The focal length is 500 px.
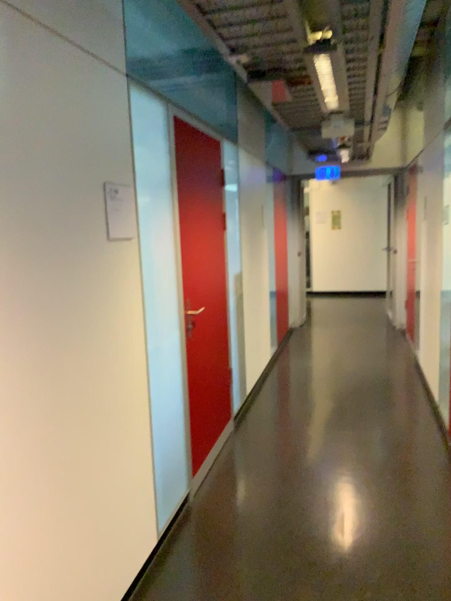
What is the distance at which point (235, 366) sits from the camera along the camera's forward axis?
387cm

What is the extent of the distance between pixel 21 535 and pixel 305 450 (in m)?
2.28

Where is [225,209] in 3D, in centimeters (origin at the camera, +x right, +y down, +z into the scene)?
(1, -61, 362)

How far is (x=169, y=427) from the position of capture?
8.41ft

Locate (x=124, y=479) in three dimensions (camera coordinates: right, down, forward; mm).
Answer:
(-405, 750, 2043)

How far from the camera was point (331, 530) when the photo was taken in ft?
8.15

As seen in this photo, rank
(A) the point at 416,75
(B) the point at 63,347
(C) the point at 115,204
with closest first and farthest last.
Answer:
(B) the point at 63,347, (C) the point at 115,204, (A) the point at 416,75

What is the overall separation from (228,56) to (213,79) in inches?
61.3

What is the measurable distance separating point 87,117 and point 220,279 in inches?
72.7

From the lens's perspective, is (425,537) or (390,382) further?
(390,382)

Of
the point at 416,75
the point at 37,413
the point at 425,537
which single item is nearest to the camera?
the point at 37,413

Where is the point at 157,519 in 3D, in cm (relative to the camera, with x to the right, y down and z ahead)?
(-32, 107, 239)

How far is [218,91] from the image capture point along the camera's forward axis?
12.4 ft

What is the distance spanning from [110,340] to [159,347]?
0.54 m

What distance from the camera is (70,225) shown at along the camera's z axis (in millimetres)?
1651

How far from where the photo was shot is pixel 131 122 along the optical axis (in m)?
2.10

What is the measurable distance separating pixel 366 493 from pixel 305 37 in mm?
2358

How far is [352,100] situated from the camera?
3.32m

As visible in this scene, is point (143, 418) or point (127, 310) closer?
point (127, 310)

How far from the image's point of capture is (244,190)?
4.14m

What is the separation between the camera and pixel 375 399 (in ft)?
14.0

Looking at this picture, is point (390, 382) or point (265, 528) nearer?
point (265, 528)

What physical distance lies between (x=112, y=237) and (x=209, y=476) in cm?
178
